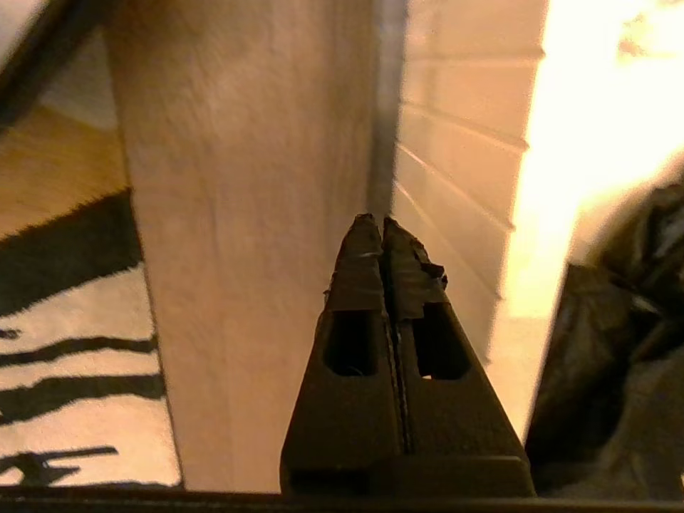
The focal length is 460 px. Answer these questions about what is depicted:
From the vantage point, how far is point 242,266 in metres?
0.55

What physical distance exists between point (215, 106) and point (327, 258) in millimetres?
215

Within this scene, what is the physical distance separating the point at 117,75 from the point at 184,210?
5.98 inches

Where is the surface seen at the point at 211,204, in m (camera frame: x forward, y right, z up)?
(0.522, -0.149, 0.060)

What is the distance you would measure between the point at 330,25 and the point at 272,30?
0.06 metres

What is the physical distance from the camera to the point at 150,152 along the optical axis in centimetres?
49.2

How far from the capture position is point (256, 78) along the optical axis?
0.48m

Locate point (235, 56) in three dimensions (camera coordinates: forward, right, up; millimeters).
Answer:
(469, -110, 205)

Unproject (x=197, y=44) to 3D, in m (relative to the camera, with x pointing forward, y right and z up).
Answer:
(0.461, -0.146, 0.214)

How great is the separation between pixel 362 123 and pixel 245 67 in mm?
137

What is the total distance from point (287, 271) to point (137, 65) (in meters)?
0.27

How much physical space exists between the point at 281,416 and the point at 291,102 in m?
0.42

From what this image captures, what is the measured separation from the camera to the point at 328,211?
544mm

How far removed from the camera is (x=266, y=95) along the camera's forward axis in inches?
19.17

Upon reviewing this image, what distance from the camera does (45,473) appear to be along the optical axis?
2.040ft

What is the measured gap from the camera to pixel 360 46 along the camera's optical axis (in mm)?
480

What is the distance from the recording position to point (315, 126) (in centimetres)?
50.5

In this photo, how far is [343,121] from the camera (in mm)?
508
